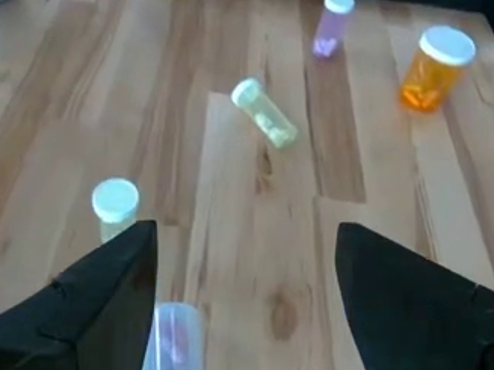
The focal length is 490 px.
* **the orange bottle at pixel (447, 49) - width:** 4.1 centimetres
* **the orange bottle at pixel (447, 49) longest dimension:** 7.6 centimetres
